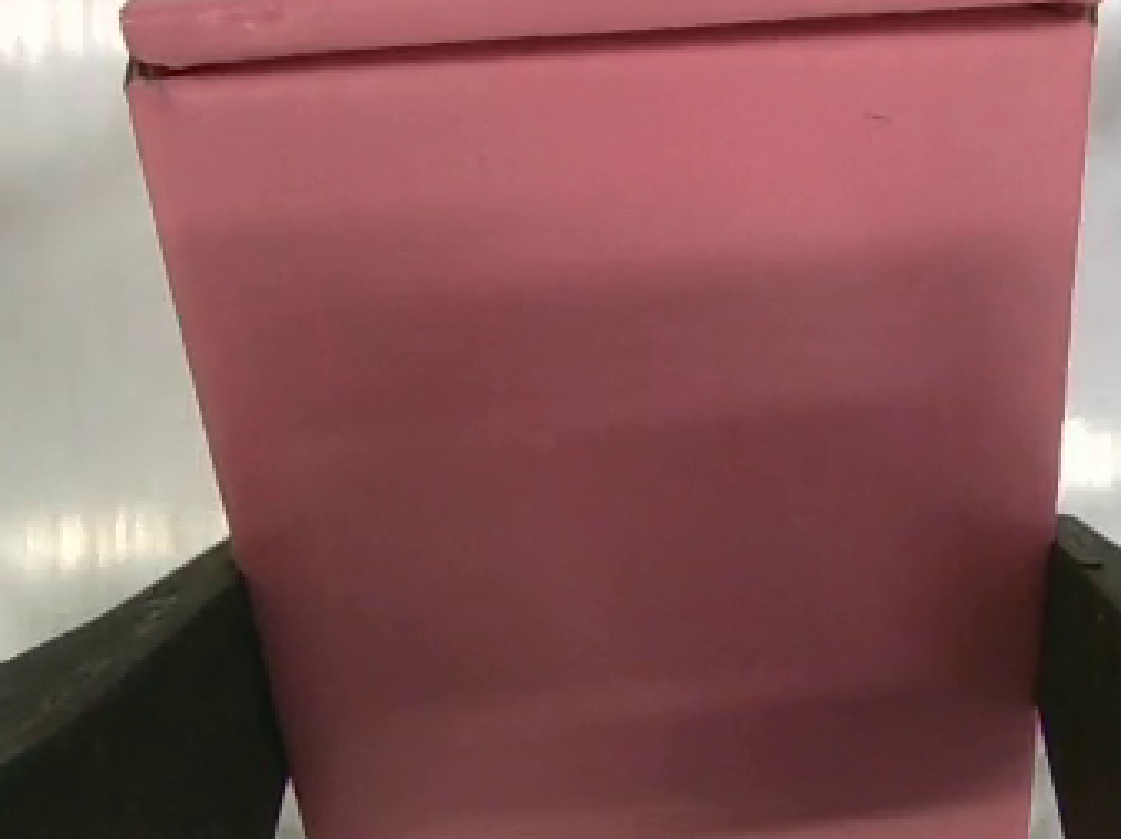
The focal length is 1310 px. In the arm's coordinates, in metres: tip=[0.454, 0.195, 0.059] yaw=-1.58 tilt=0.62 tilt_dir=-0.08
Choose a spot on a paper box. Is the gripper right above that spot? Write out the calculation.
Paper box: pixel (615, 469)
Spot straight below the gripper: (668, 546)
Offset right in the image ≈ -0.005 m
Offset up in the image ≈ 0.018 m
Image right, in the arm's axes = (cos(yaw), sin(yaw)) = (cos(-1.58), sin(-1.58)) = (-0.009, -1.000)
Image up, in the arm's axes = (-sin(yaw), cos(yaw)) = (1.000, -0.009)
Move = offset right × image right + offset up × image up = -0.005 × (-0.009, -1.000) + 0.018 × (1.000, -0.009) = (0.018, 0.005) m
New position = tip + move = (0.454, 0.195) + (0.018, 0.005) = (0.472, 0.200) m
Distance to move = √(0.018² + 0.005²) = 0.019 m
Lined up (within 0.02 m)? 0.019 < 0.02, so yes
